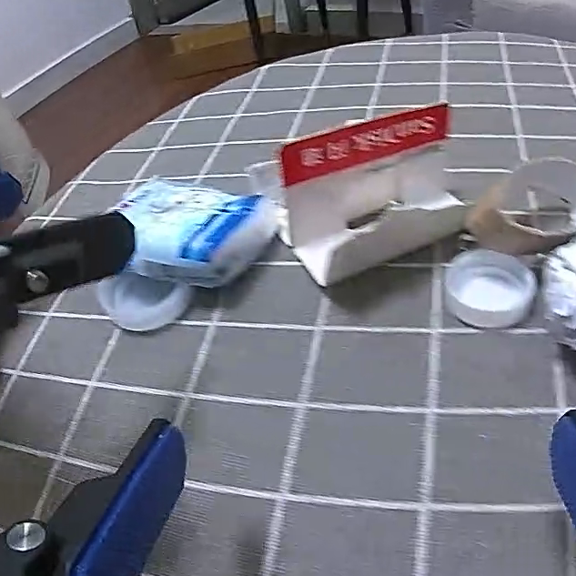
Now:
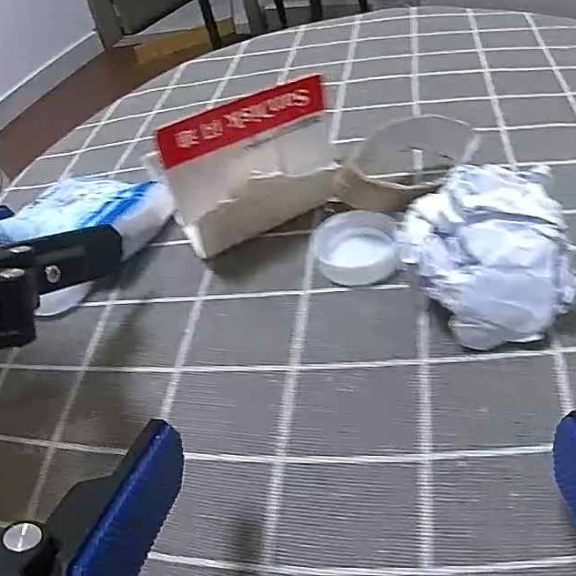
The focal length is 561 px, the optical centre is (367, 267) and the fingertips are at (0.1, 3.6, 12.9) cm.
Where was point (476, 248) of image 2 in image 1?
out of view
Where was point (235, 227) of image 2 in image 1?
[361, 256]
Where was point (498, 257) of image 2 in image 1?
out of view
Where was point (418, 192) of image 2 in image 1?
[558, 240]
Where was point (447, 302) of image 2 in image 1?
out of view
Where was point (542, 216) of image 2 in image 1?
out of view
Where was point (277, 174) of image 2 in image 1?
[408, 204]
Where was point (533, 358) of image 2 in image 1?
out of view
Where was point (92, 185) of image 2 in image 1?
[187, 191]
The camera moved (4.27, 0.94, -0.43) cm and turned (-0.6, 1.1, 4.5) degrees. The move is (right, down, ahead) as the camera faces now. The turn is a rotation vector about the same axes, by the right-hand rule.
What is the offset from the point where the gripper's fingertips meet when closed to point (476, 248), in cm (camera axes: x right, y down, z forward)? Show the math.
In image 1: out of view, so can't triangulate
Depth: about 15.6 cm
Right of the camera = (x - centre x) * depth / focal length = (476 - 367) * 15.6 / 561 = 3.0 cm
Down from the camera = (y - centre y) * depth / focal length = (248 - 267) * 15.6 / 561 = -0.5 cm
From the fingertips = (right, down, depth) - fingertips = (3.0, -0.5, 15.6) - (0.1, 3.6, 12.9) = (2.9, -4.1, 2.7) cm
Is that point where the fingertips would close? no
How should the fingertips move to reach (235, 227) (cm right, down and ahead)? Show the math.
In image 1: (361, 256)
Lens distortion: small
Corrected for the turn = (361, 256) rotated by (0.6, -1.1, -4.5) degrees = (349, 251)
Parallax in x = 349 - 235 = 114 px
Pixels from centre = 349 - 367 = -18 px
Depth = (focal length * move right - pixels from centre * move ahead) / parallax = (561 * 4.27 - (-18) * (-0.43)) / 114 = (2395.47 - 7.74) / 114 = 2387.73 / 114 = 20.9 cm
Right of the camera = (x - centre x) * depth / focal length = (235 - 367) * 20.9 / 561 = -4.9 cm
Down from the camera = (y - centre y) * depth / focal length = (227 - 267) * 20.9 / 561 = -1.5 cm
From the fingertips = (right, down, depth) - fingertips = (-4.9, -1.5, 20.9) - (0.1, 3.6, 12.9) = (-5.0, -5.1, 8.0) cm
Is that point where the fingertips would close? no
